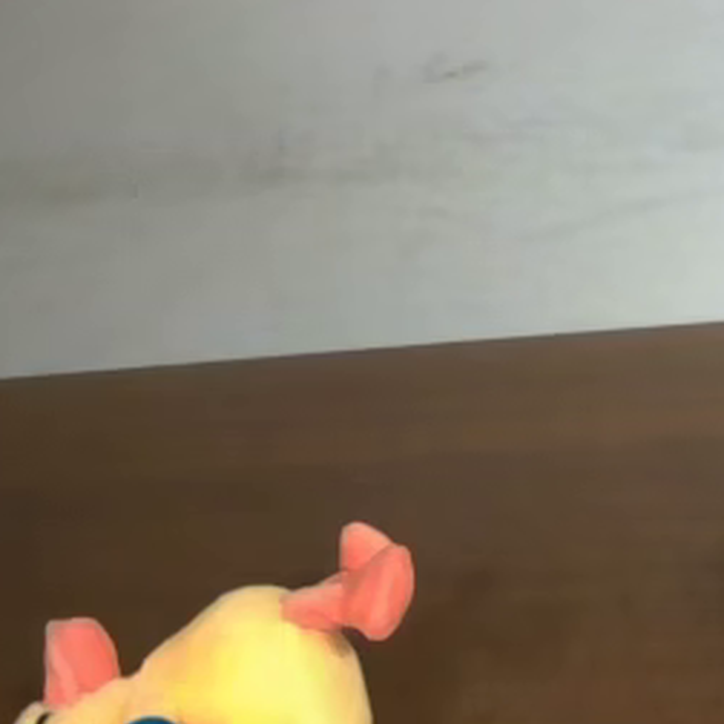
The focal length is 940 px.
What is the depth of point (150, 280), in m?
0.611
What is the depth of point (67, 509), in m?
0.488
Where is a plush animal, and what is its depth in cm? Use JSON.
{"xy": [237, 722], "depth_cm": 28.3}
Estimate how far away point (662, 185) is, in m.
0.568
